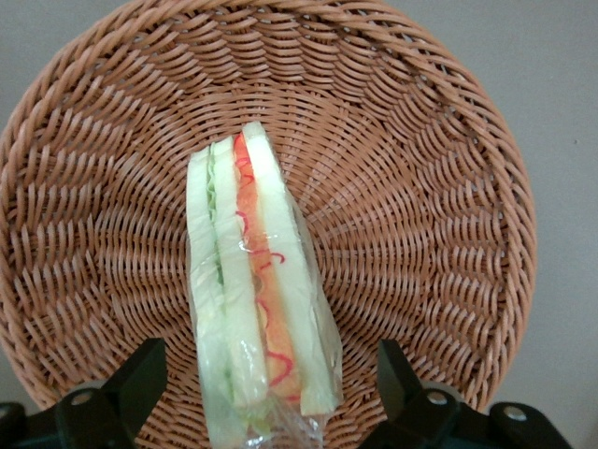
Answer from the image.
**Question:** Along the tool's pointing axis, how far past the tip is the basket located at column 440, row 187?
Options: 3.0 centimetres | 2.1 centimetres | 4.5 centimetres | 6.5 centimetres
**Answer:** 6.5 centimetres

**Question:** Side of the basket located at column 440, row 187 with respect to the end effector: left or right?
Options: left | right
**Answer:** right

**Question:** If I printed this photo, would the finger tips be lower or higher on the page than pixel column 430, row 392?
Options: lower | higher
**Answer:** higher

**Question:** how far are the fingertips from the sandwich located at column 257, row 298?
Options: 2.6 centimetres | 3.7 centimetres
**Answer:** 3.7 centimetres

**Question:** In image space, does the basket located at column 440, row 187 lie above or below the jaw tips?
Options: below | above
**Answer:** above

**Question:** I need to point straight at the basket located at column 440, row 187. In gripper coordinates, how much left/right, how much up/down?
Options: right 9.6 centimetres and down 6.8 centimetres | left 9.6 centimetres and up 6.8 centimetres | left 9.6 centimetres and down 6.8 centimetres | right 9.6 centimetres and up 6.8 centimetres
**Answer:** right 9.6 centimetres and up 6.8 centimetres

